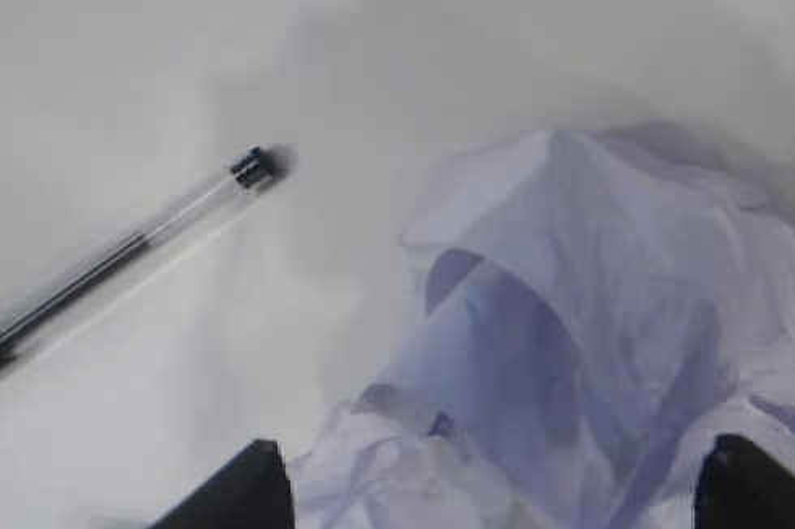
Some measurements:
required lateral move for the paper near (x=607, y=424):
Right
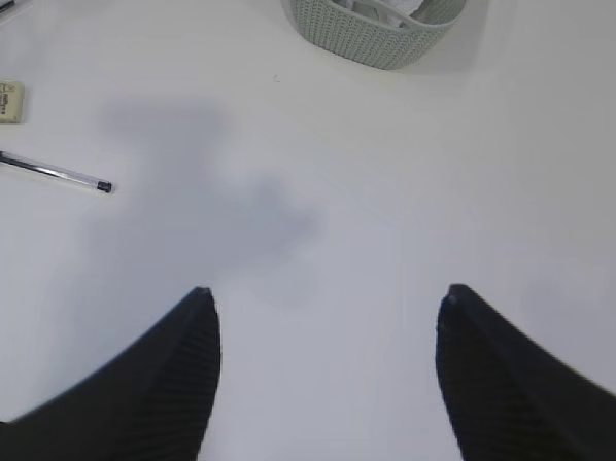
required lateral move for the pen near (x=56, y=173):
Left
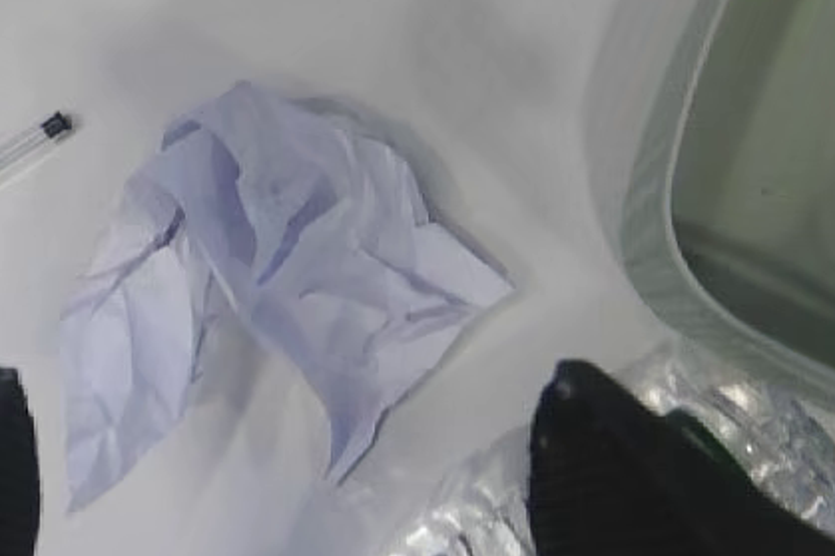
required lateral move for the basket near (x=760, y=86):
Right
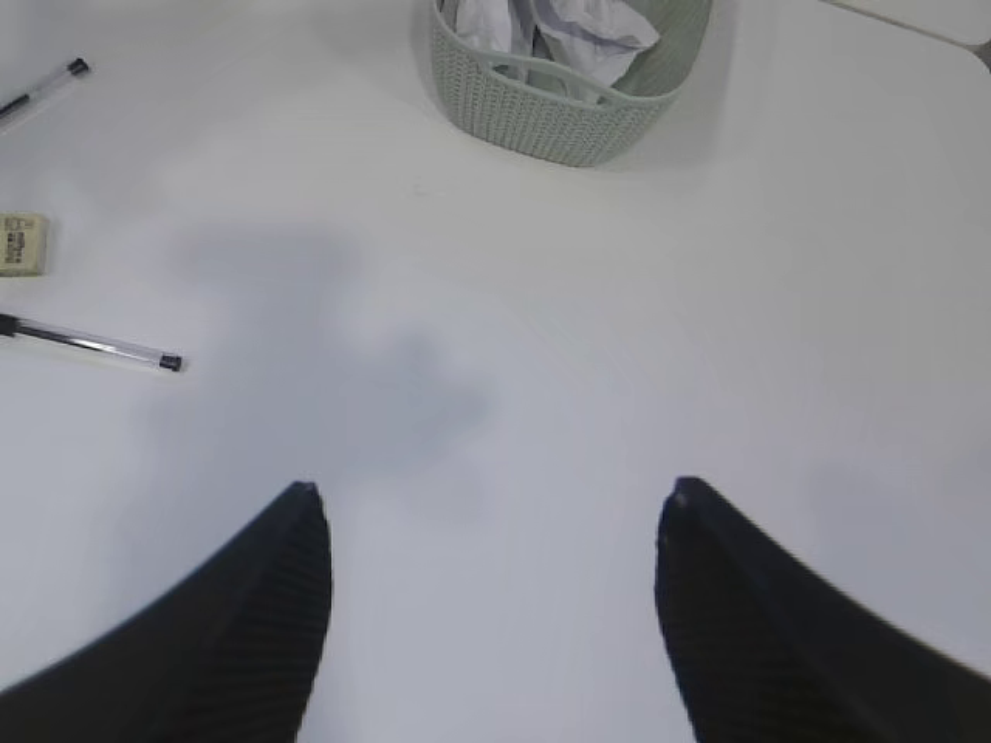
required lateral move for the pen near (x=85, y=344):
Left
